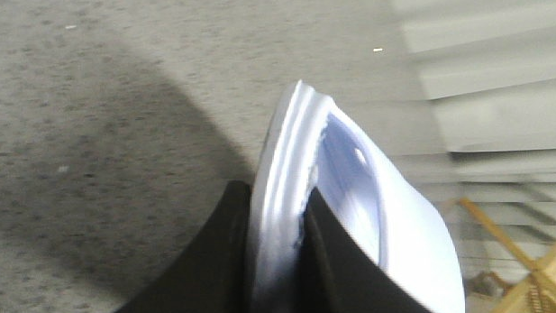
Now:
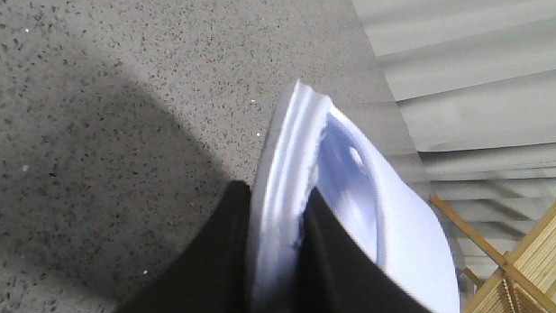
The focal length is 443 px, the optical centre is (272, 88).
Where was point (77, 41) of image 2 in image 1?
[119, 38]
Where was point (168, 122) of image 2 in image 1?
[203, 121]
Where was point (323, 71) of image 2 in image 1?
[358, 69]
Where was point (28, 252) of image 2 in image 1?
[63, 254]
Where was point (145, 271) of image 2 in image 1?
hidden
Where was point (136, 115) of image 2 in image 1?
[173, 114]
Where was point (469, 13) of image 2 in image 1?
[516, 14]
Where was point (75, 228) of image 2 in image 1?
[109, 230]
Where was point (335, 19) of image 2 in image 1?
[374, 14]
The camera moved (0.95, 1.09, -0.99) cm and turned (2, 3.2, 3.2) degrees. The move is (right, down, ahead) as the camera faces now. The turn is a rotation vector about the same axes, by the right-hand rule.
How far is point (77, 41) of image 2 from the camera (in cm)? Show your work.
Match in image 1: (119, 38)
Lens distortion: small
Corrected for the turn = (119, 38) rotated by (-2, -3.2, -3.2) degrees = (89, 62)
Parallax in y = 62 - 41 = 21 px
Pixels from centre = 62 - 88 = -26 px
Depth = (focal length · move down - pixels from centre · move ahead) / parallax = (443 · 1.09 - (-26) · (-0.99)) / 21 = (482.87 - 25.74) / 21 = 457.13 / 21 = 21.8 cm
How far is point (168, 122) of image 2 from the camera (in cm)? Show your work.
Match in image 1: (203, 121)
Lens distortion: small
Corrected for the turn = (203, 121) rotated by (-2, -3.2, -3.2) degrees = (180, 142)
Parallax in y = 142 - 122 = 20 px
Pixels from centre = 142 - 88 = 54 px
Depth = (focal length · move down - pixels from centre · move ahead) / parallax = (443 · 1.09 - 54 · (-0.99)) / 20 = (482.87 - (-53.46)) / 20 = 536.33 / 20 = 26.8 cm
